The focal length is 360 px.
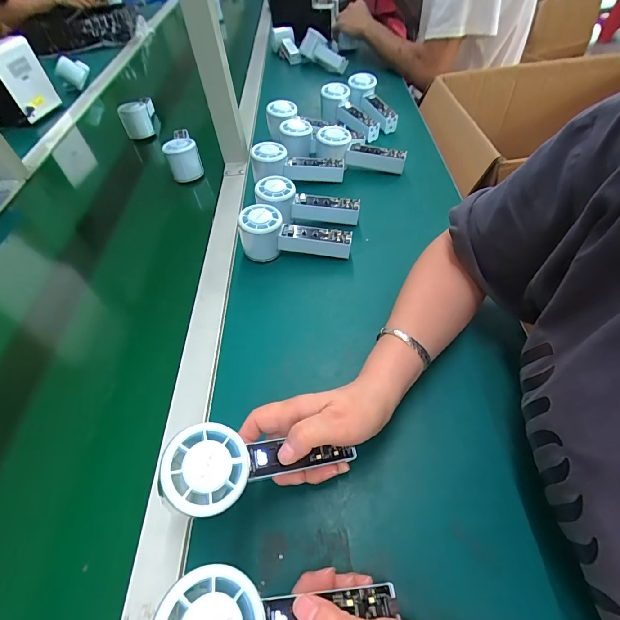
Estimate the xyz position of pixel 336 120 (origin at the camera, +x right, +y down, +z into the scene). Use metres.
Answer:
(0.052, -0.374, 0.711)

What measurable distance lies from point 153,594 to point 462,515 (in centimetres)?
25.9

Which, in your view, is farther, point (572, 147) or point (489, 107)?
point (489, 107)

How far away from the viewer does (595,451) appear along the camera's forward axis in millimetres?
215

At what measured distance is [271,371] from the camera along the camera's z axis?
40.8 centimetres

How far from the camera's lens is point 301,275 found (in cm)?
49.5

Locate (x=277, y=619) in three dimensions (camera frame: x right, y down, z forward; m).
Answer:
(-0.019, 0.177, 0.206)

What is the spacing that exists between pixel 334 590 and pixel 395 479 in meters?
0.11

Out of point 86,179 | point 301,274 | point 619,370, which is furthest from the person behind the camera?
point 86,179

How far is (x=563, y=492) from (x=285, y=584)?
21.3cm

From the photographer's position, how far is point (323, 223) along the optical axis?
0.55 m

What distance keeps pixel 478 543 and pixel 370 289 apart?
29.6 cm

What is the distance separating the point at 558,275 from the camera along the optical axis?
0.848ft

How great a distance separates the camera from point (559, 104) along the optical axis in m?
0.85

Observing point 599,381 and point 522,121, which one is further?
point 522,121

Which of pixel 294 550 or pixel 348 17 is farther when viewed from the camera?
pixel 348 17

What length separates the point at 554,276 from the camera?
0.862ft

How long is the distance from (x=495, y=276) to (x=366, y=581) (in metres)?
0.28

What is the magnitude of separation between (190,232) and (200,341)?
1.367ft

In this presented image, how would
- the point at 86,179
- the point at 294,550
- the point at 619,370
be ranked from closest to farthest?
the point at 619,370
the point at 294,550
the point at 86,179

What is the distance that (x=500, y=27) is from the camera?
2.842ft

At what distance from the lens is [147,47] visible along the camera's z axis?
3.739ft

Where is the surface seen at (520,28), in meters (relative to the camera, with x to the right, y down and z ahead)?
(0.512, -0.686, 0.877)
